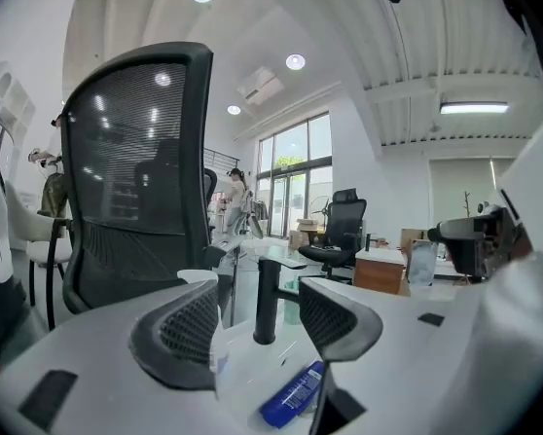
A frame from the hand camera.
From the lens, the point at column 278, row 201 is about 5.33 metres away.
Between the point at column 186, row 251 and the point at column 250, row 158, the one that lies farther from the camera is the point at column 250, row 158.
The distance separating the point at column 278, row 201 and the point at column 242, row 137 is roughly 3.51 metres.
